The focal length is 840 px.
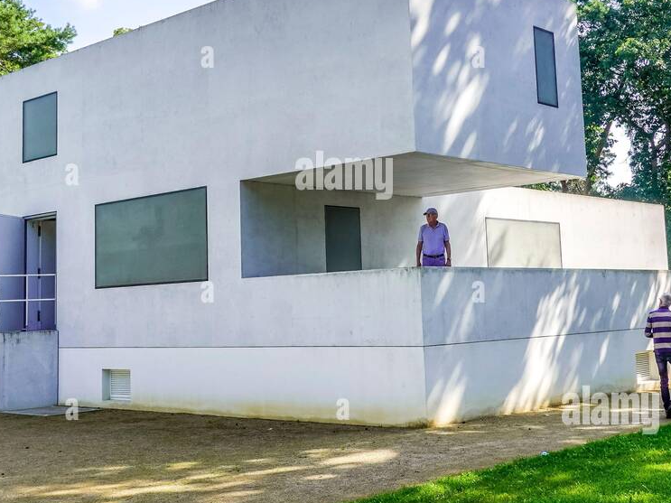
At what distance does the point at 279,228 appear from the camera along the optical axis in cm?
1547

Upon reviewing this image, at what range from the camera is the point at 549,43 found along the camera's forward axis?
16121 mm

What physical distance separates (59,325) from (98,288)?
1.62m

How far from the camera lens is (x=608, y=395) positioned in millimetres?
15868

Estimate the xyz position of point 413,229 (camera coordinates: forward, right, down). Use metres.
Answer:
(18.21, 1.68, -0.48)

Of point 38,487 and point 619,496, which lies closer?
point 619,496

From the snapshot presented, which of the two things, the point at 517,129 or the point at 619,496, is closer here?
the point at 619,496

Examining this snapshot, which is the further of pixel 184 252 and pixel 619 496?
pixel 184 252

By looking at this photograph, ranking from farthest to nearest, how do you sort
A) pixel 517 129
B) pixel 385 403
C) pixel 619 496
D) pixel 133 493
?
pixel 517 129
pixel 385 403
pixel 133 493
pixel 619 496

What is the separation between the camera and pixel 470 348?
12.9 m

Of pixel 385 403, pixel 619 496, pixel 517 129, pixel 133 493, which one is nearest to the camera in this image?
pixel 619 496

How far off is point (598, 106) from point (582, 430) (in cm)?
2517

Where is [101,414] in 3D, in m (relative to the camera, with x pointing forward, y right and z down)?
(16.08, -4.41, 3.06)

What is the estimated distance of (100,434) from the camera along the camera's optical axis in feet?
43.3

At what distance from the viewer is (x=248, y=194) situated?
15.0 meters

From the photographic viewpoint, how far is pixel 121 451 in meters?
11.5

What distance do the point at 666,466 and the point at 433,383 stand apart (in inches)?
170

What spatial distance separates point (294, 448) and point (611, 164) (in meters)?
29.5

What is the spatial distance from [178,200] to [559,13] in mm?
8282

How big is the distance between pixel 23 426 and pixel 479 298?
26.3 feet

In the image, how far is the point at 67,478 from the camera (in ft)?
31.4

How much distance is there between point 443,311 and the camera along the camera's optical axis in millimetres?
12444

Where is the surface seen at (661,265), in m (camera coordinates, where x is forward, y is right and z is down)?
(24.72, 9.58, 0.42)
